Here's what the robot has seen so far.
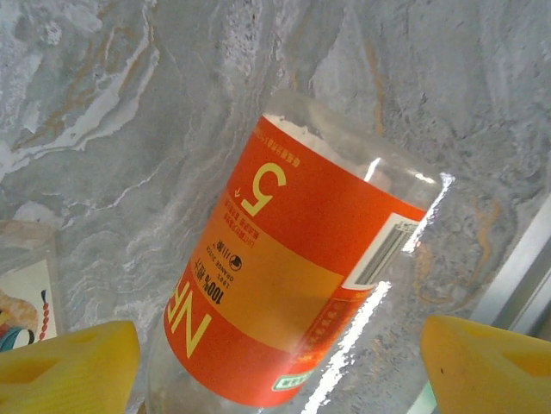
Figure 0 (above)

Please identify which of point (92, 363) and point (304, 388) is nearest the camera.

point (92, 363)

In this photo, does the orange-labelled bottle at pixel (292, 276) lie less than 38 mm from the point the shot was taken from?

nope

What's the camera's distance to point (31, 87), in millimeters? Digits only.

147

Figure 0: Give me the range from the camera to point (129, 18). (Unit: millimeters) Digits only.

138

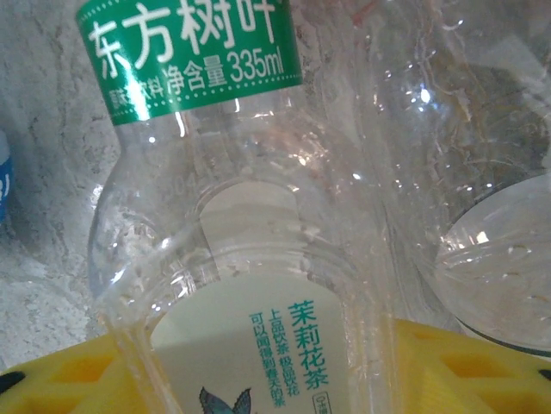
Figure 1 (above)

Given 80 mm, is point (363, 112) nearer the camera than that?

nope

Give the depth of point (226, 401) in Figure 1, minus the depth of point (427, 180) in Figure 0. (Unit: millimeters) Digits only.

-80

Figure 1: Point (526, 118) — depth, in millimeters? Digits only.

109

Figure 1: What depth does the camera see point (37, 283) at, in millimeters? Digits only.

111

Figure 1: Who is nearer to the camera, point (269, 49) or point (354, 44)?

point (269, 49)

